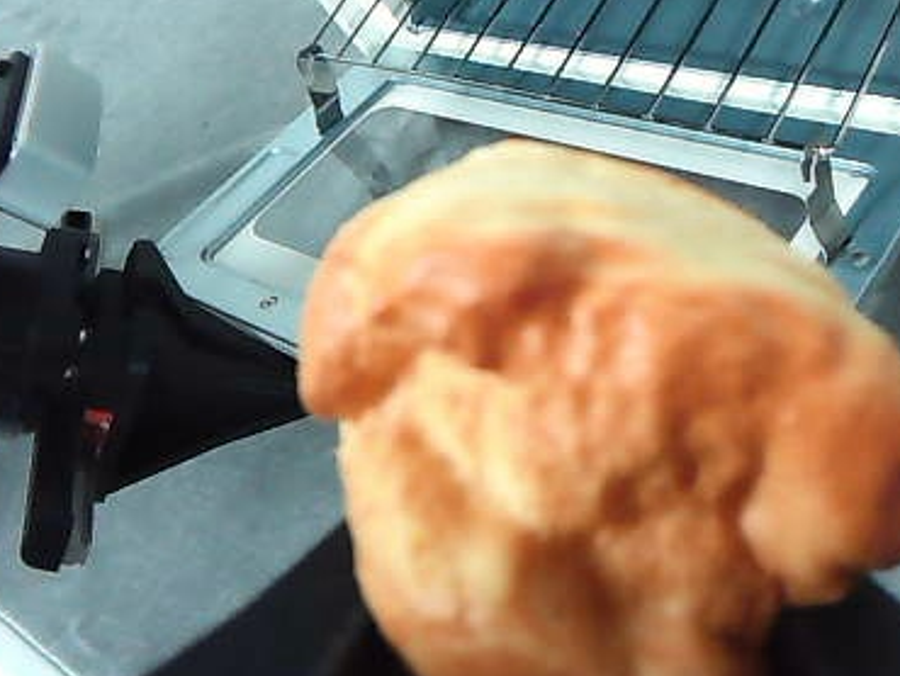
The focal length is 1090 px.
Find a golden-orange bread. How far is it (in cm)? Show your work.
Pixel: (631, 431)
Edge pixels: (313, 285), (802, 605)
Span in the image = √((802 − 313)² + (605 − 285)²) = 584 px
Real span ≈ 4.5 cm
Depth = focal length × real span / span in the image = 1090 × 4.5 / 584 = 8.4 cm
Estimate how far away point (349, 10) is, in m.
0.52
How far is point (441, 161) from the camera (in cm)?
48.4
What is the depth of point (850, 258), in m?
0.36
